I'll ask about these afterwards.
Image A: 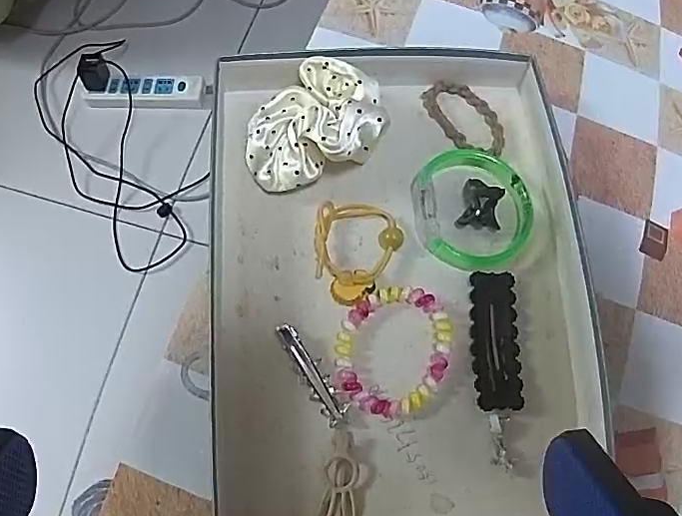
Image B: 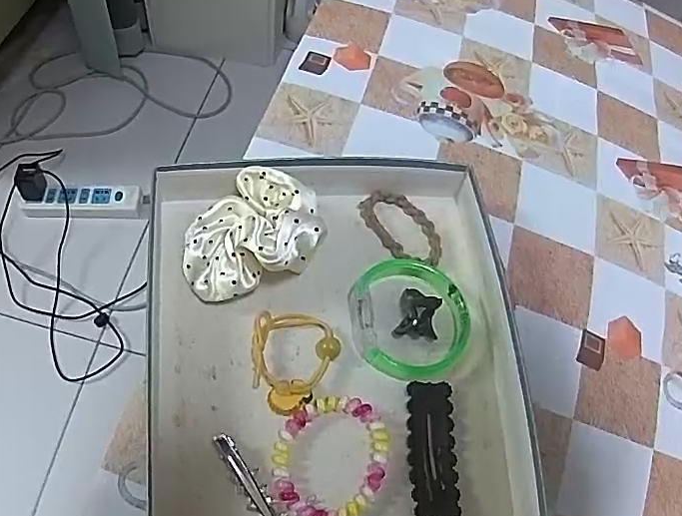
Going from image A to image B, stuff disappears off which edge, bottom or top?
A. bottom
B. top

A

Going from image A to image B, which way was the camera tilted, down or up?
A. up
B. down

A

